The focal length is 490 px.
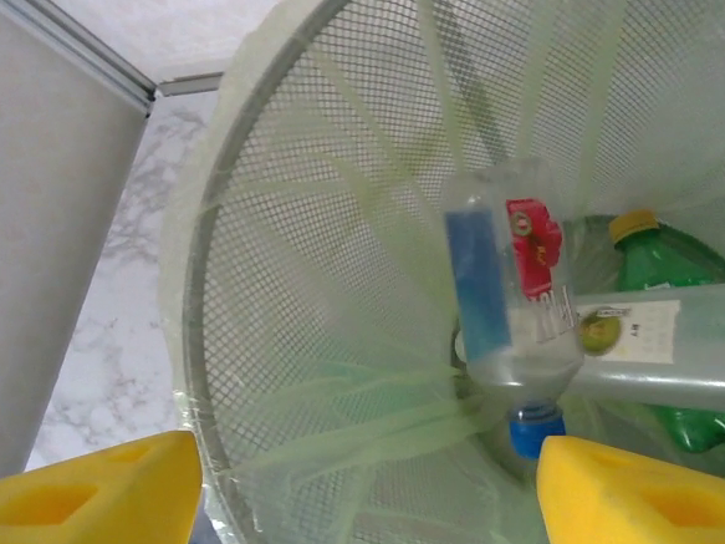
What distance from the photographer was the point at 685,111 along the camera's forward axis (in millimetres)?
238

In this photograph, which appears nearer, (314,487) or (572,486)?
(572,486)

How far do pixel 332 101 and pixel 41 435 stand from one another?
62.9 cm

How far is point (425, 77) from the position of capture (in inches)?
9.06

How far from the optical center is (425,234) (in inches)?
12.57

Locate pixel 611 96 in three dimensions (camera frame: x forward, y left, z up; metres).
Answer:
(0.249, -0.128, 0.090)

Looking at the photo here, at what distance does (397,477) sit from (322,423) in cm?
4.3

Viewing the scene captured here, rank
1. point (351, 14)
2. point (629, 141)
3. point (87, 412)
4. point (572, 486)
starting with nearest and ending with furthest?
point (572, 486) < point (351, 14) < point (629, 141) < point (87, 412)

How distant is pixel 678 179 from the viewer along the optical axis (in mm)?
293

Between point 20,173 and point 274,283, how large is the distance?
2.054 ft

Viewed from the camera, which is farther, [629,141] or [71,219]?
[71,219]

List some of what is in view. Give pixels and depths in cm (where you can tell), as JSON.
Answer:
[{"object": "clear blue-labelled bottle", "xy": [510, 293]}, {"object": "yellow-capped green bottle", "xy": [653, 260], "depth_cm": 33.2}, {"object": "white-labelled clear bottle", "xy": [678, 347]}]

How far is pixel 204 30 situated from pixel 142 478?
661mm

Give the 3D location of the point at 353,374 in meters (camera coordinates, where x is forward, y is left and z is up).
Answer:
(0.242, 0.004, -0.050)

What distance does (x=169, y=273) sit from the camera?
0.183 m

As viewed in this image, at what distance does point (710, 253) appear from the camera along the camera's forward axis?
1.089 feet

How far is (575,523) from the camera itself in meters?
0.079

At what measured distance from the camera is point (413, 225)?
30.4cm
